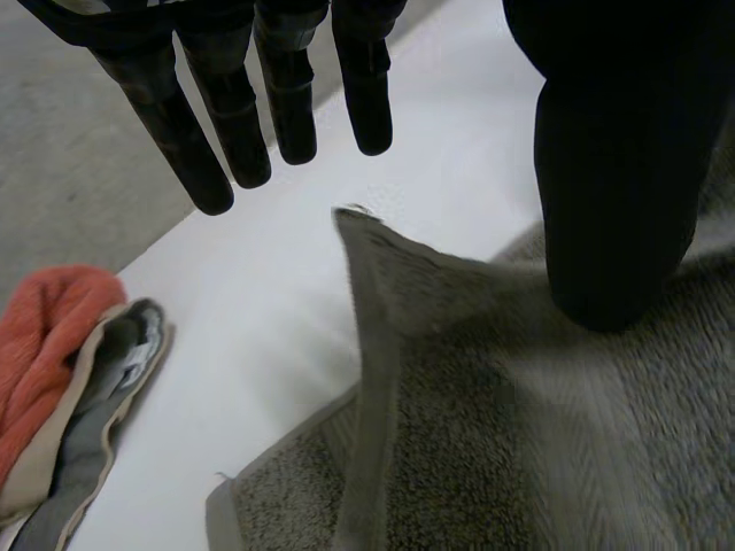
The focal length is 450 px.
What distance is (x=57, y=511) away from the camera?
261mm

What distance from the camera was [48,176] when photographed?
19.68 inches

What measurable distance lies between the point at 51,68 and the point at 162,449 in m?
0.44

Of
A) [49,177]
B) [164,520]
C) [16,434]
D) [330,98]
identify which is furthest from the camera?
[330,98]

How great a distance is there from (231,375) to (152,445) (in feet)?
0.20

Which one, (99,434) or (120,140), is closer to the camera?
(99,434)

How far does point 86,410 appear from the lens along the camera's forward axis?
306 millimetres

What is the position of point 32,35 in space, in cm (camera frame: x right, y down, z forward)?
(-34.4, -25.1, 45.9)

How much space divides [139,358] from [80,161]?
30.7 centimetres

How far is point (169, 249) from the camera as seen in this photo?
1.695 feet

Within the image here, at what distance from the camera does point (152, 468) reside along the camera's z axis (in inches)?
10.04

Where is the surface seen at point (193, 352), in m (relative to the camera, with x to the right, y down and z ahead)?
(-0.124, 0.052, 0.319)

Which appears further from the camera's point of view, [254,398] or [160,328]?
[160,328]

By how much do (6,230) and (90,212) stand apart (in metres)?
0.08

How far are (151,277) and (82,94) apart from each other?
8.77 inches

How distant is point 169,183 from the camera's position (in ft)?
1.90

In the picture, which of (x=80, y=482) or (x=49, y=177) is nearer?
(x=80, y=482)

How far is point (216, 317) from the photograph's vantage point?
33.9cm

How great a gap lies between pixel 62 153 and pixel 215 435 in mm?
428

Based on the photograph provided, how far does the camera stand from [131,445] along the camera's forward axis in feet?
0.92

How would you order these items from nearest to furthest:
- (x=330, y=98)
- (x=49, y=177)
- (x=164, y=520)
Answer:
(x=164, y=520), (x=49, y=177), (x=330, y=98)

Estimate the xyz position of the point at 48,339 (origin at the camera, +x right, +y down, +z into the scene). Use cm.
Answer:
(-23.0, 4.3, 32.1)

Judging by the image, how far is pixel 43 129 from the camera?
1.595ft
